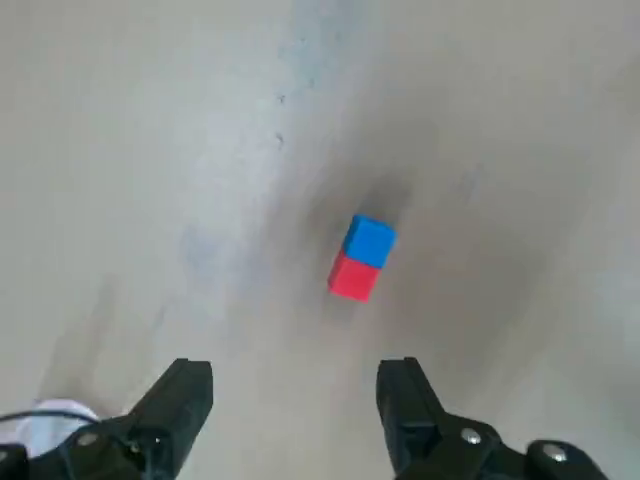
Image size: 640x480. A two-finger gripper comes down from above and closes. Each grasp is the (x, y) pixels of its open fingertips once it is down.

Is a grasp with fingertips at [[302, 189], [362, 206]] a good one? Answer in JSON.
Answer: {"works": false, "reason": "finger_hits_object"}

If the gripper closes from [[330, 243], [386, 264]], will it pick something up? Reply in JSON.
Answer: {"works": true}

